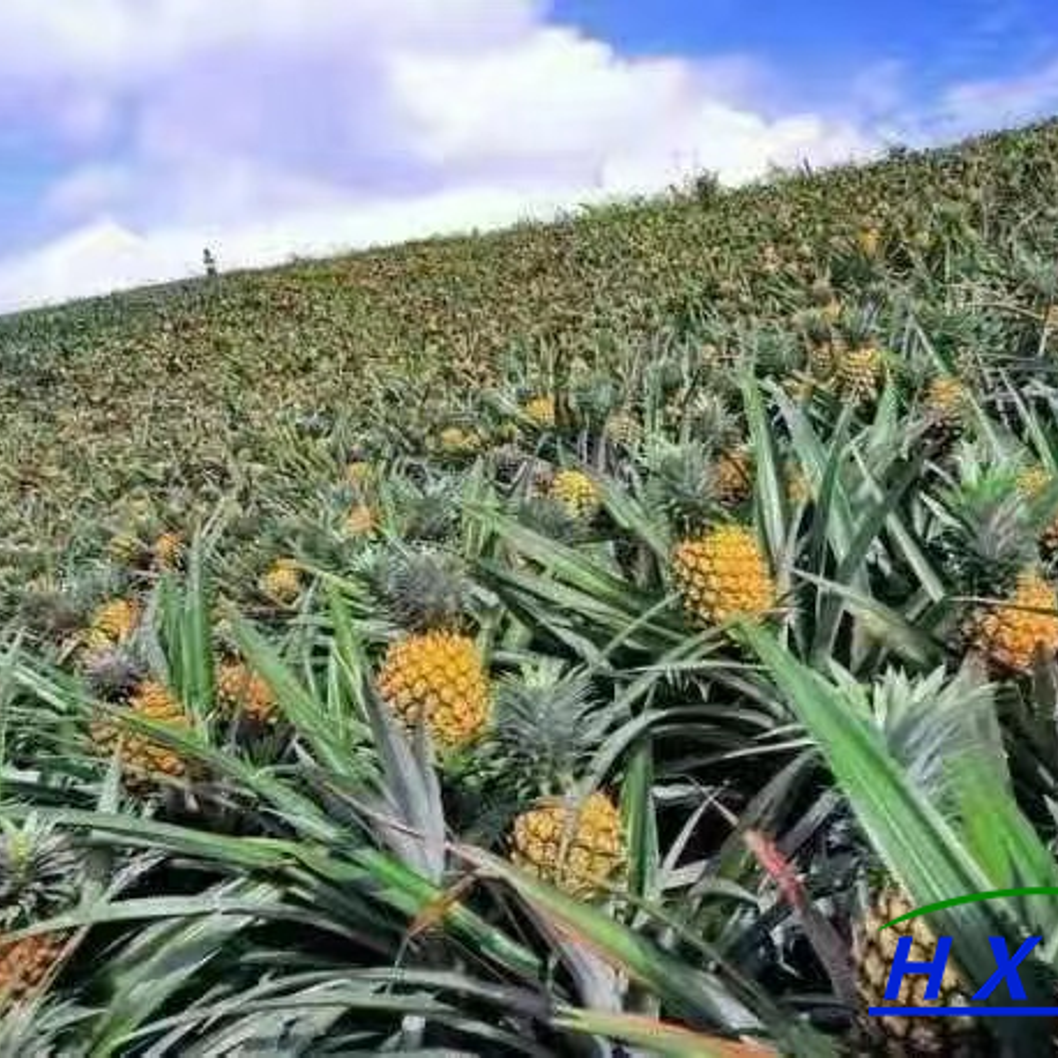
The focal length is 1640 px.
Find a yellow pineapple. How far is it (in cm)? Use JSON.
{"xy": [433, 654], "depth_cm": 188.5}
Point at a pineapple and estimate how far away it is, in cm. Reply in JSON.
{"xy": [550, 781], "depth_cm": 175.9}
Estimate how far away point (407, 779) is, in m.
1.714
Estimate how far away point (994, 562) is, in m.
1.877
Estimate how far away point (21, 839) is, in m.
1.745
